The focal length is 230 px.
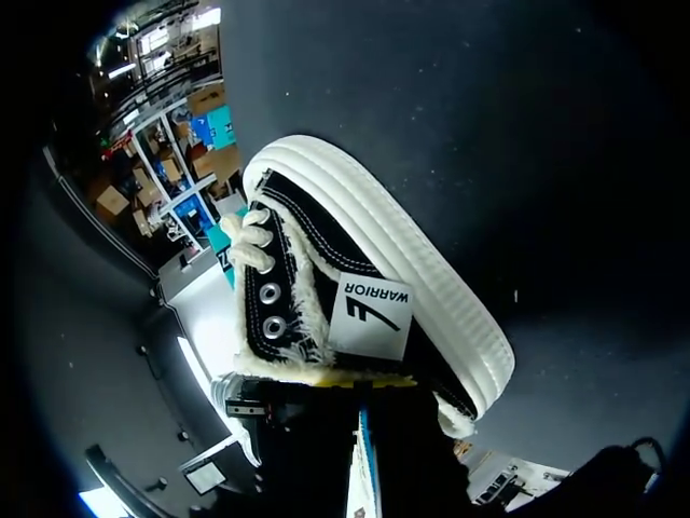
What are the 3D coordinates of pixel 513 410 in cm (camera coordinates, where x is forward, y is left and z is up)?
(12.3, -12.0, -10.6)

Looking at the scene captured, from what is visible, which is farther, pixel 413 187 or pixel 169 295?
pixel 169 295

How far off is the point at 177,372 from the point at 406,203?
4073 millimetres

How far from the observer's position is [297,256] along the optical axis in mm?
116

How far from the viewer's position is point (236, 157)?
50.05 inches

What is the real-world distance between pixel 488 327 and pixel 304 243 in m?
0.104

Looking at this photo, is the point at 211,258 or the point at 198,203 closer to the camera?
the point at 198,203

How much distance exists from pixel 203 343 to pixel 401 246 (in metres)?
3.972

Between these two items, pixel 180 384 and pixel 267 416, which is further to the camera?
pixel 180 384

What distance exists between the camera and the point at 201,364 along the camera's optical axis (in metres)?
2.780

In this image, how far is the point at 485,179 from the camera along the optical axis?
0.069 meters

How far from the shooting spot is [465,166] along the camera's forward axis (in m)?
0.073

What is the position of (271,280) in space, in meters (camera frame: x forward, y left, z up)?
(0.115, 0.047, -0.003)

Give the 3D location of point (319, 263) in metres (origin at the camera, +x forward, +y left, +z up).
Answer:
(0.116, 0.021, 0.006)

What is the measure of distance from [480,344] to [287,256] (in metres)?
0.109

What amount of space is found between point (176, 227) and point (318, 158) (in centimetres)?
349.1

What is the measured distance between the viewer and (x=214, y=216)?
2795 millimetres

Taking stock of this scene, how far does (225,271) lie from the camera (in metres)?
0.446

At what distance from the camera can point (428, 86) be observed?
6.0 centimetres

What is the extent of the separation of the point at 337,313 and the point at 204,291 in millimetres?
4107

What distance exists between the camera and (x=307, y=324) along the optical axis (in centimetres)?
10.6

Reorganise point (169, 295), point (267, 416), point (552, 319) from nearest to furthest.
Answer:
1. point (552, 319)
2. point (267, 416)
3. point (169, 295)

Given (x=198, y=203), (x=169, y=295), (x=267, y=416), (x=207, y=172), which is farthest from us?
(x=169, y=295)
